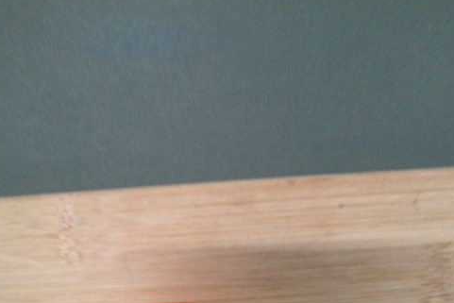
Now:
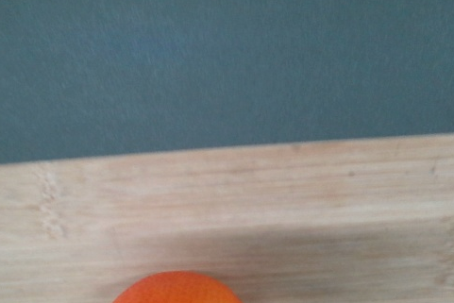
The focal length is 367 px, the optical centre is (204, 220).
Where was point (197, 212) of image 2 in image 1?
[202, 240]
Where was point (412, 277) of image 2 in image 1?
[399, 299]
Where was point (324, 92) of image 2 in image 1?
[316, 130]
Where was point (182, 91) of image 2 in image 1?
[188, 129]
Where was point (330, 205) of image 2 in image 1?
[323, 234]
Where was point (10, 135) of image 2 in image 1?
[32, 169]
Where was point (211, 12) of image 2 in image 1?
[214, 60]
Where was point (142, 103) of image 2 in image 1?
[151, 140]
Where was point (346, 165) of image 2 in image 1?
[337, 198]
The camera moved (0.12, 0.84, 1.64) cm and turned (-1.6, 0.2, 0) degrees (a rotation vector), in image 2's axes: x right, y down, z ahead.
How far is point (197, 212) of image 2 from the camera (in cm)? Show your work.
Match in image 1: (202, 240)
Lens distortion: small
With the camera's turn undone = (202, 240) rotated by (1.6, -0.2, 0) degrees = (201, 230)
Disparity in y = 230 − 212 = 18 px
Pixels from centre = 230 − 220 = 10 px
Depth = (focal length × move down − pixels from centre × move ahead) ÷ disparity = (367 × 0.84 − 10 × 1.64) ÷ 18 = (308.28 − 16.4) ÷ 18 = 291.88 ÷ 18 = 16.2 cm
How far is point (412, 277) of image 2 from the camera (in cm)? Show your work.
Match in image 1: (399, 299)
Lens distortion: small
With the camera's turn undone = (399, 299) rotated by (1.6, -0.2, 0) degrees = (396, 288)
Disparity in x = 396 − 412 = -16 px
Pixels from centre = 396 − 204 = 192 px
Depth = (focal length × move right − pixels from centre × move ahead) ÷ disparity = (367 × 0.12 − 192 × 1.64) ÷ (-16) = (44.04 − 314.88) ÷ (-16) = -270.84 ÷ (-16) = 16.9 cm
